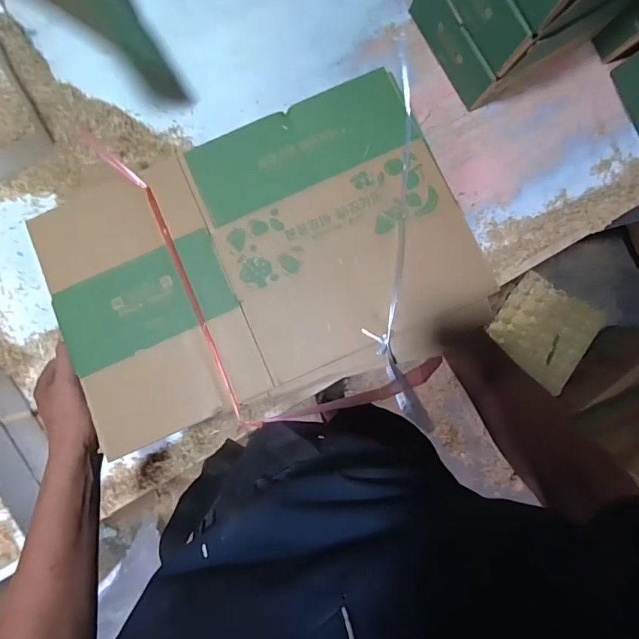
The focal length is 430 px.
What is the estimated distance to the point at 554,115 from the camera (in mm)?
707

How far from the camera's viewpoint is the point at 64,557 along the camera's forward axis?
40.0 cm

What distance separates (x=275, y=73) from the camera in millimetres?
669

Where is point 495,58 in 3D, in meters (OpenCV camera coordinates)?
(0.242, -0.358, 0.575)

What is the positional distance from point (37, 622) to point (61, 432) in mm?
161

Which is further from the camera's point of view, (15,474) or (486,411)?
(15,474)

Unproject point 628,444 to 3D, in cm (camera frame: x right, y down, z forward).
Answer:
(69.3, 27.9, 94.4)

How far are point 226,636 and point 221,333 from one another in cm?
27.4

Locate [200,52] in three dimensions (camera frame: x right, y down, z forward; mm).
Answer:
(-178, -402, 652)

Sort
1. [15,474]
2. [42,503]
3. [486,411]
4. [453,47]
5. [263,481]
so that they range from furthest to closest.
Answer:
[453,47] → [15,474] → [486,411] → [42,503] → [263,481]

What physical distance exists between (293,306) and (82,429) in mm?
251

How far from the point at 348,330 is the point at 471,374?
0.530 ft

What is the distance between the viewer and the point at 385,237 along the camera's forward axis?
0.445 m

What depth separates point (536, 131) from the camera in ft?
2.306

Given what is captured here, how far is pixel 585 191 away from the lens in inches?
28.19

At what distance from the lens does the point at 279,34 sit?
0.671 metres

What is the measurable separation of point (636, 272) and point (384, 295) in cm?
152.3

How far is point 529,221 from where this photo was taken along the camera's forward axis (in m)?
0.708

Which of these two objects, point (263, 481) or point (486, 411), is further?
point (486, 411)

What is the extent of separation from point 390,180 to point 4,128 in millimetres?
486

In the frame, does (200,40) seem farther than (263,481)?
Yes

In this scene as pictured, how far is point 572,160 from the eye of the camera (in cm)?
72.0

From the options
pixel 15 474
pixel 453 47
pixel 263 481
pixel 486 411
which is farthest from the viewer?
pixel 453 47
